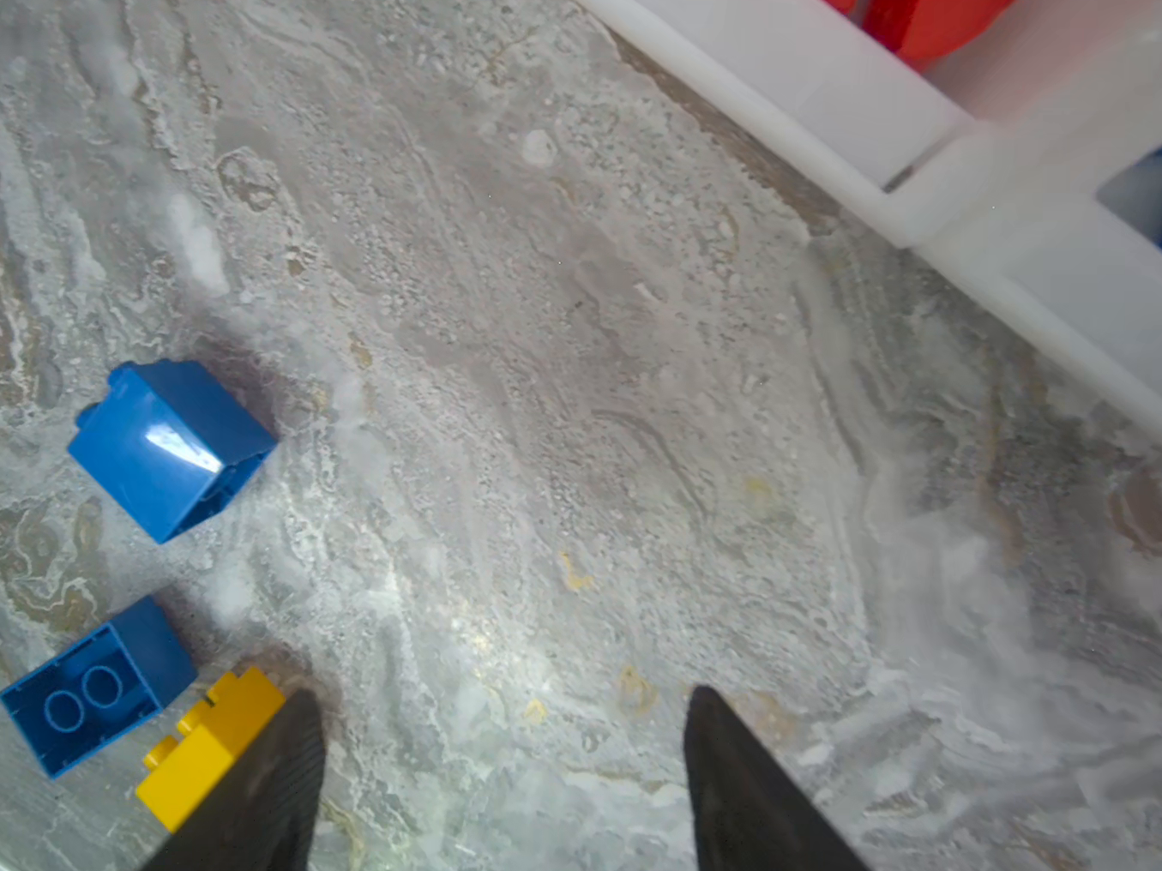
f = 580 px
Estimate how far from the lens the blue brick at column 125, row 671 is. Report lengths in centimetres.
19
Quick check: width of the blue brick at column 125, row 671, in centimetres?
3
